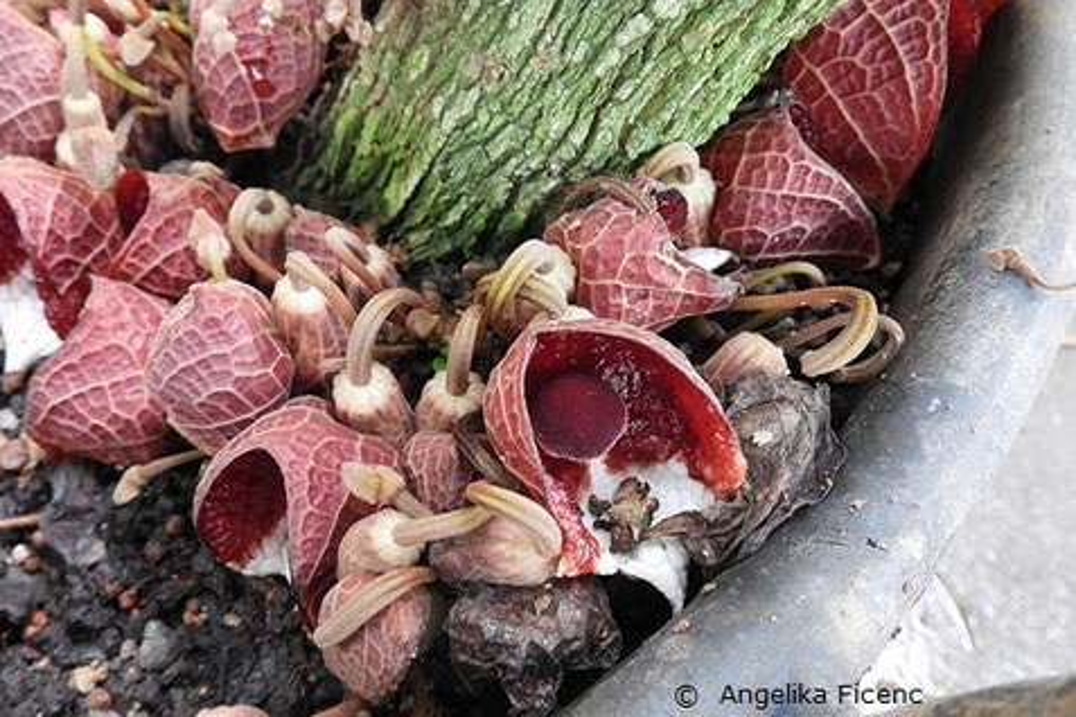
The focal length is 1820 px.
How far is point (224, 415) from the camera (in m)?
0.292
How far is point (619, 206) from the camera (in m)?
0.290
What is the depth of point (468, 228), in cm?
32.1
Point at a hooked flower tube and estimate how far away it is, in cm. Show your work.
Location: (610, 440)
Opposite edges: (531, 328), (682, 594)
Apparent size = √((682 − 531)² + (594 − 328)²) = 306 px
True size ≈ 4.5 cm
Distance from the camera = focal length × true size / apparent size = 1820 × 4.5 / 306 = 26.8 cm
